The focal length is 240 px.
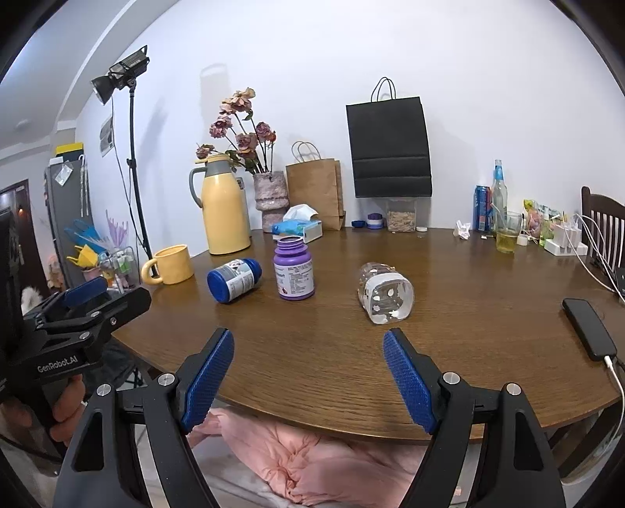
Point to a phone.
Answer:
(590, 328)

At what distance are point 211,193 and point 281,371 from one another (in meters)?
0.59

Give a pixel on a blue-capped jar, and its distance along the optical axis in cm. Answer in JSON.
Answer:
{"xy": [233, 279], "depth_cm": 40.4}

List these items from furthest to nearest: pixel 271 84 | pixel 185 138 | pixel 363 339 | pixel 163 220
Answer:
pixel 163 220 → pixel 185 138 → pixel 271 84 → pixel 363 339

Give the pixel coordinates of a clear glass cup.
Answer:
(385, 292)

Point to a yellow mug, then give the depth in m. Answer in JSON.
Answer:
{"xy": [169, 265], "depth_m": 0.514}

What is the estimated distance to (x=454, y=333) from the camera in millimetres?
265

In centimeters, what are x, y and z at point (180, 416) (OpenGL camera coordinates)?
(-4.1, -4.8, -5.7)

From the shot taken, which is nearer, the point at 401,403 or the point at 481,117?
the point at 401,403

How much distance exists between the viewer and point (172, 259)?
0.51 metres

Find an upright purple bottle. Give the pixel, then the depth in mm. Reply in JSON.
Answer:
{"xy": [293, 267], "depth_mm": 381}

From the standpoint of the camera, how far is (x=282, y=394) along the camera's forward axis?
219 mm

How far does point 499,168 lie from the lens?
59.0 centimetres

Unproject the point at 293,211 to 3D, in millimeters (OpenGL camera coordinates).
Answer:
(-53, 184, -803)

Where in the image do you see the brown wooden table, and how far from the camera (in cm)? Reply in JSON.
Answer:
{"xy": [332, 352], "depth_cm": 27.5}

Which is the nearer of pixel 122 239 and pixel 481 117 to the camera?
pixel 481 117

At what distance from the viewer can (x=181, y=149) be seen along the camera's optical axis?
1.09 meters

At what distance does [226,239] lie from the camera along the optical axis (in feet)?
2.32

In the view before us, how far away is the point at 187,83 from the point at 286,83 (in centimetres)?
65.0

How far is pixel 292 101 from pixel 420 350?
37.92 inches

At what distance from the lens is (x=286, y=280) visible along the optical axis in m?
0.39

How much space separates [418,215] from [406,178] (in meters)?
0.20

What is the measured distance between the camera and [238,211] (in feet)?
2.33
